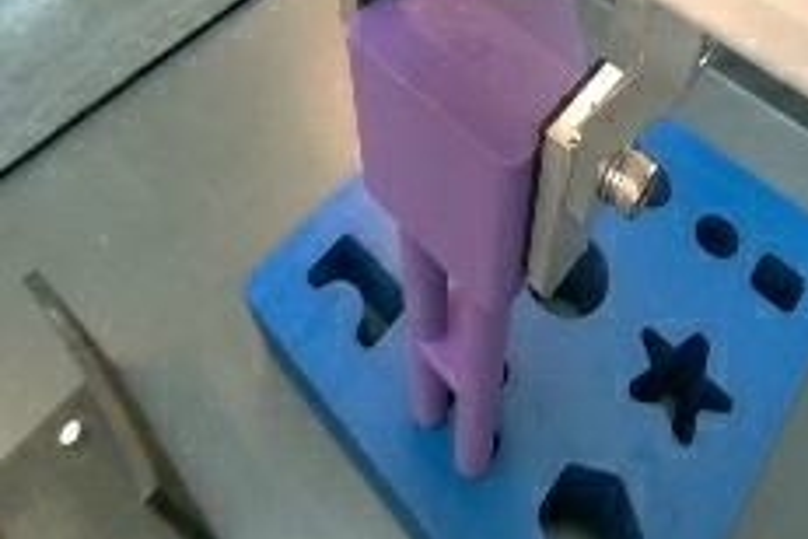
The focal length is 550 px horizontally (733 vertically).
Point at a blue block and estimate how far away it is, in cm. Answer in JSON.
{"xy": [662, 509], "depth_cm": 22.9}
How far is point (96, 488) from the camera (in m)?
0.29
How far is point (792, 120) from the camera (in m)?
0.39
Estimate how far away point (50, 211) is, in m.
0.38
